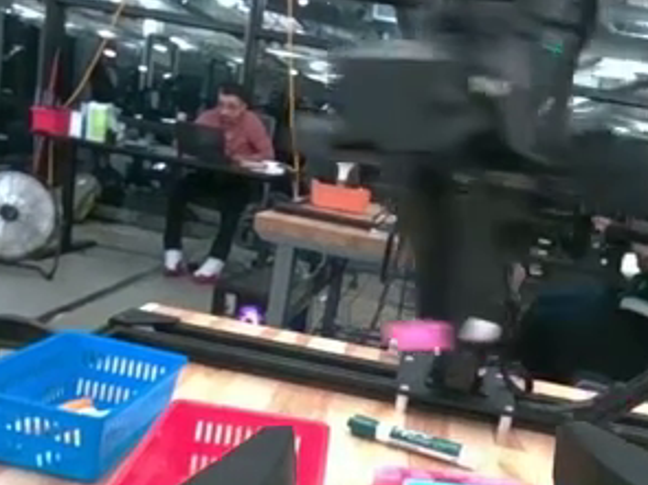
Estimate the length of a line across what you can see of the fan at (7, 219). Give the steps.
Physical size ≈ 48.1 cm
Endpoints: (1, 262), (14, 171)
Size in the image = √((14 - 1)² + (262 - 171)²) = 92 px
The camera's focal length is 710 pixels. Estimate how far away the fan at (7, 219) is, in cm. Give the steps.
Distance from the camera = focal length · physical size / size in the image = 710 · 48.1 / 92 = 371.2 cm
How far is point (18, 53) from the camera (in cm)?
422.5
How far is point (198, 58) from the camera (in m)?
4.17
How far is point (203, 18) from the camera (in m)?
4.14
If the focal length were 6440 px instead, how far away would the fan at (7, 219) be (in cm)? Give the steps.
Distance from the camera = focal length · physical size / size in the image = 6440 · 48.1 / 92 = 3367.0 cm
